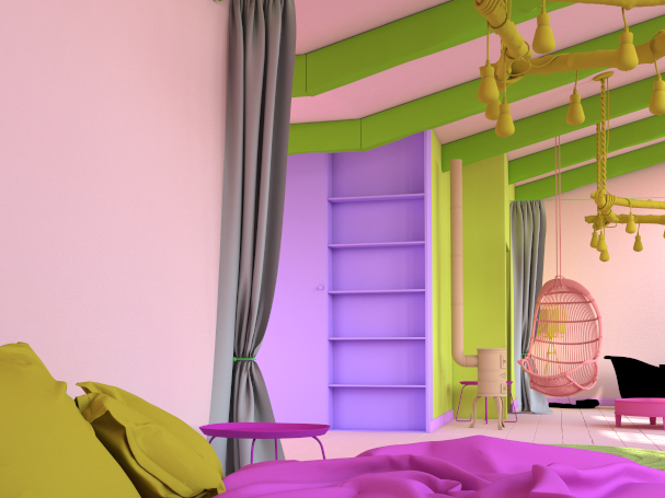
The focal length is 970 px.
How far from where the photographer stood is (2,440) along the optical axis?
84.4 inches

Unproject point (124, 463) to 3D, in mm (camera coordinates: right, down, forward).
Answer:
(-600, 619, 2736)

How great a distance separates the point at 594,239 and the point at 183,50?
282 inches

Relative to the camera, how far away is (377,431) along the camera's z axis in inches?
376

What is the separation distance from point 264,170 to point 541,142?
7.65 m

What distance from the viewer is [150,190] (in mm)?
4312

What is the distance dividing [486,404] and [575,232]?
4780 millimetres

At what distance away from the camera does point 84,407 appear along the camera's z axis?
2.72 metres

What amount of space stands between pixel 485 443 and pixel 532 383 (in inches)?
303

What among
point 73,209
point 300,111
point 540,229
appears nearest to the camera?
point 73,209

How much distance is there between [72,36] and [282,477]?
6.05ft

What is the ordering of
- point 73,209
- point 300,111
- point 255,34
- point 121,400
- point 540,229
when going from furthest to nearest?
point 540,229
point 300,111
point 255,34
point 73,209
point 121,400

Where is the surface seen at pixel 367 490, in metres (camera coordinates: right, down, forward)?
(0.10, 0.67, 2.66)

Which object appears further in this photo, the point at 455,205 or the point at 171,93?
the point at 455,205

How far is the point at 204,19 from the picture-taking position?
5084 millimetres

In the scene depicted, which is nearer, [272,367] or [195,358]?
[195,358]

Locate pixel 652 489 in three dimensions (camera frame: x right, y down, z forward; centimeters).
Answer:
(92, 70, 283)

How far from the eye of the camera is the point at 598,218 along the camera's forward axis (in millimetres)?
10990

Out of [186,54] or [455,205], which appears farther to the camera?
[455,205]

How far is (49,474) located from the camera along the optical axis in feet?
7.16

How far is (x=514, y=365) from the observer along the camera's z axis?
1258 centimetres

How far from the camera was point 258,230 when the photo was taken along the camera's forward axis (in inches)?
205

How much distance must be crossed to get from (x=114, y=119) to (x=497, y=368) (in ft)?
22.3
